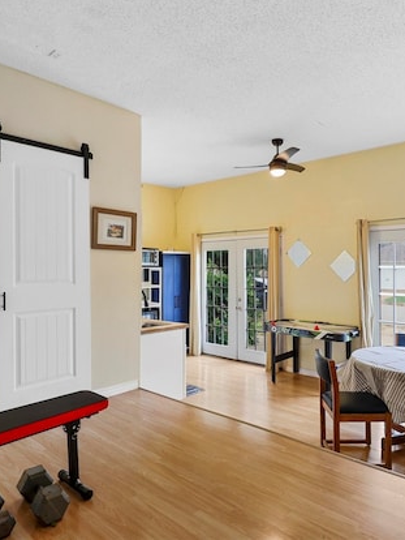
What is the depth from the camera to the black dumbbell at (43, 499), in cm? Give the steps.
Edges: (27, 468), (60, 521)
True span parallel to the image plane: about 26.3 cm
Apparent span = sqrt((60 - 27)^2 + (521 - 468)^2) = 62 px
Focal length: about 390 px
Depth = focal length * true span / apparent span = 390 * 26.3 / 62 = 165.4 cm
